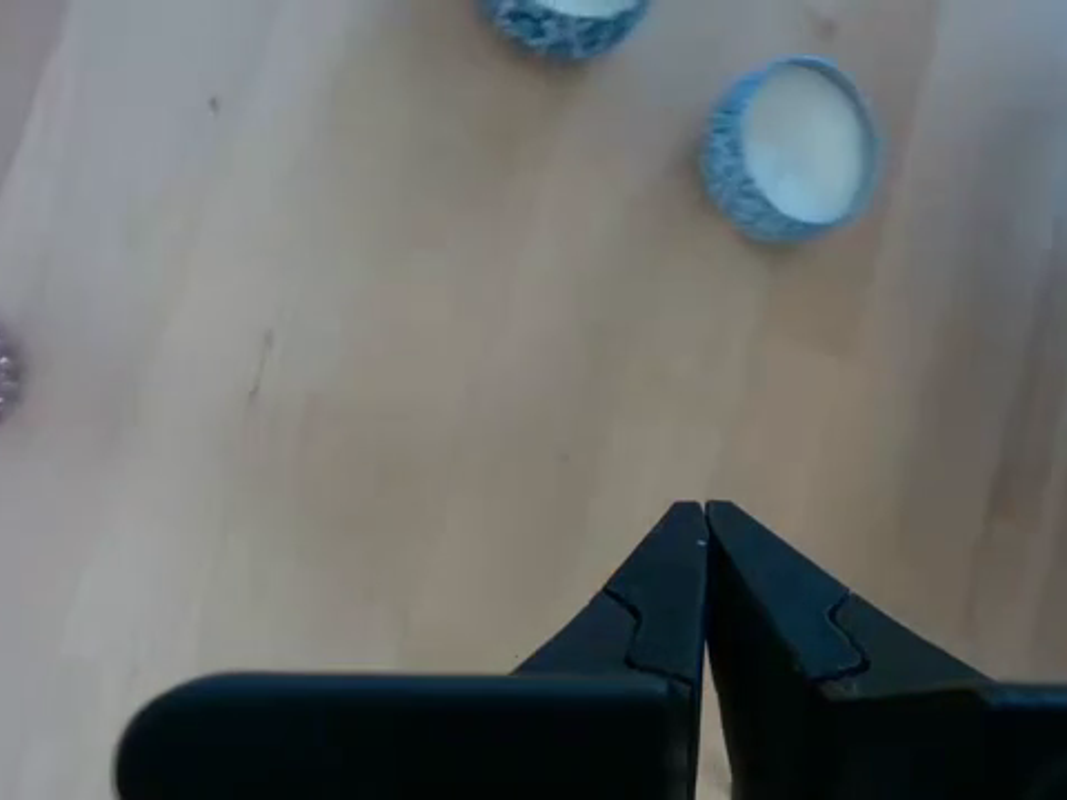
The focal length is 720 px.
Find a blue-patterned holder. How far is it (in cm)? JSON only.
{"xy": [736, 192], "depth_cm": 24.9}
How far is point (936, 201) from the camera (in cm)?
31.3
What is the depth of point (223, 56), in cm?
21.4
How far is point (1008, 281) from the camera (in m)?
0.33
